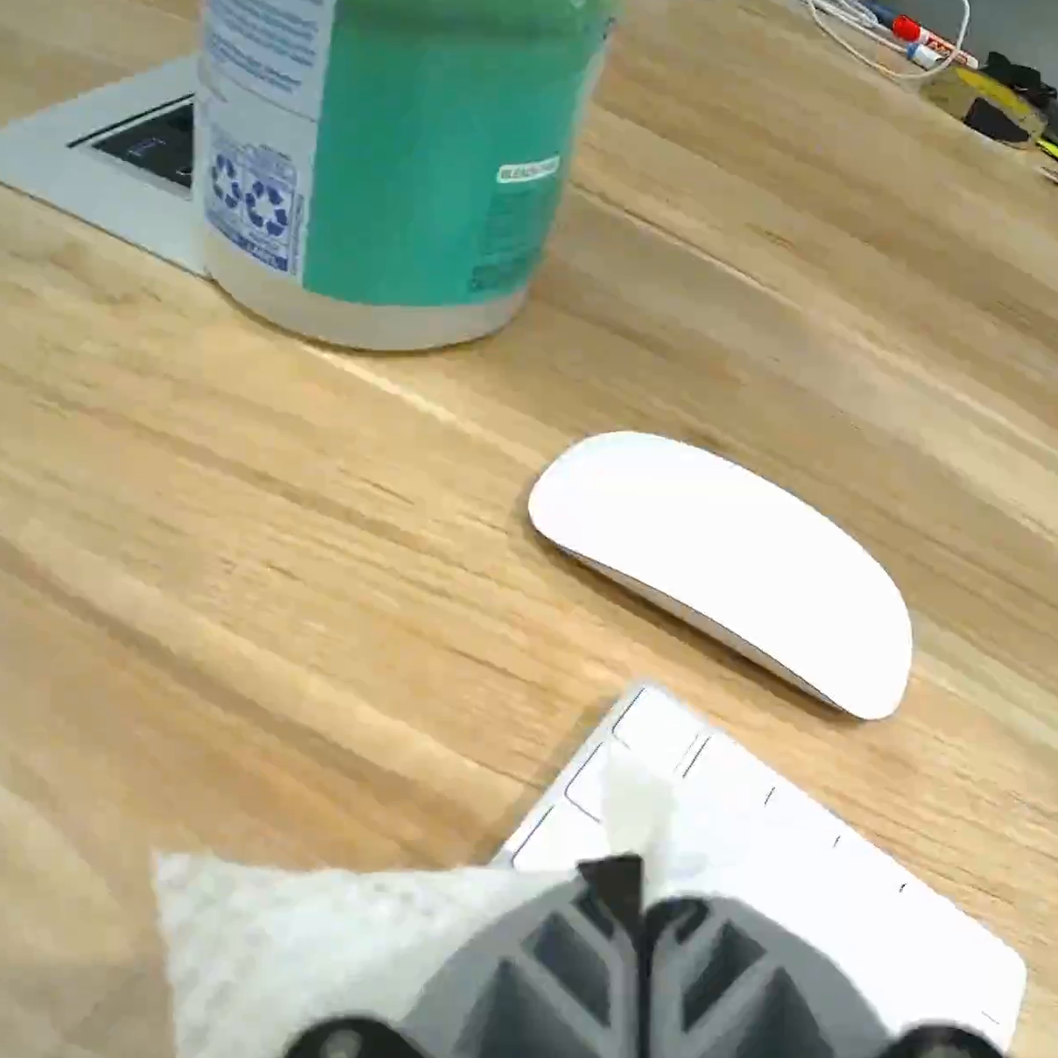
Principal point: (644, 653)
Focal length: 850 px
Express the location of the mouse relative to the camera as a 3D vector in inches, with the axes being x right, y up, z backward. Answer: (0.2, 1.4, -8.7)
